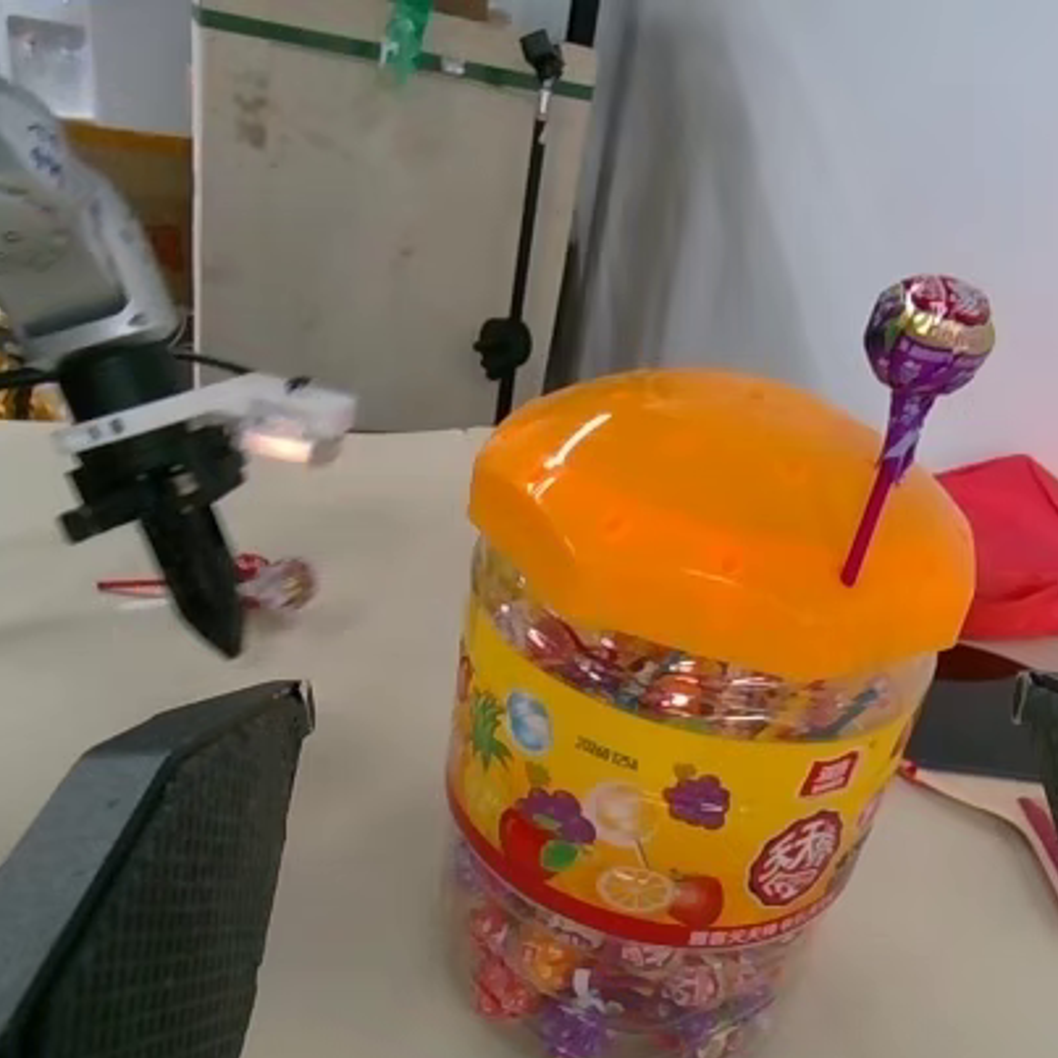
Prompt: The direction from the lollipop to the orange lid in the image: down or up?
Response: down

Prompt: If the robot picked up the lollipop, which horizontal direction would it need to carry it to reach the orange lid?
Response: left

